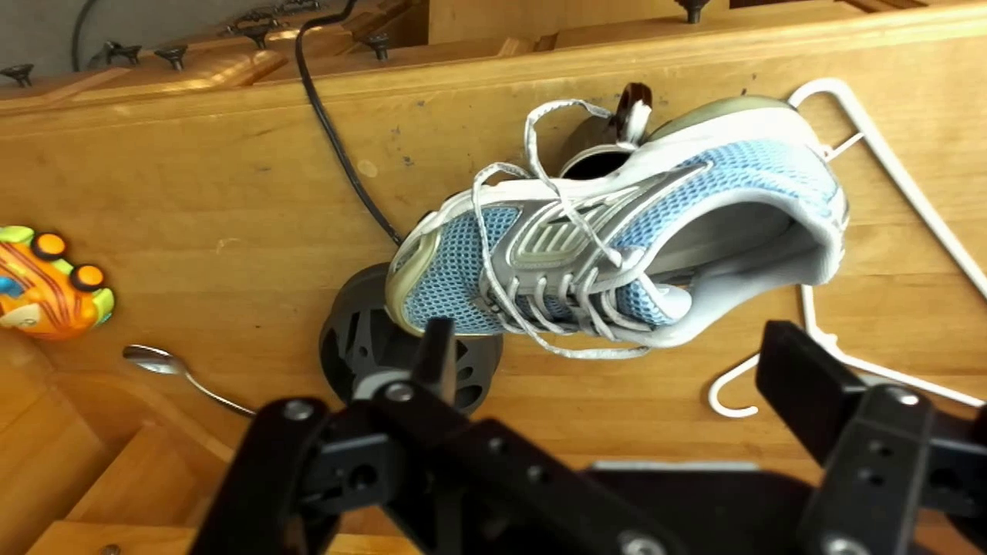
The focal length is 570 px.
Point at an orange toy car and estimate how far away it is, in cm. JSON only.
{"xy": [57, 289], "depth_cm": 54.5}
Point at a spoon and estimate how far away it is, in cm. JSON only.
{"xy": [158, 358], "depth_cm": 62.6}
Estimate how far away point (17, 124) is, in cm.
50.1
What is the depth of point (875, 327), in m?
0.486
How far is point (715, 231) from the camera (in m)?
0.300
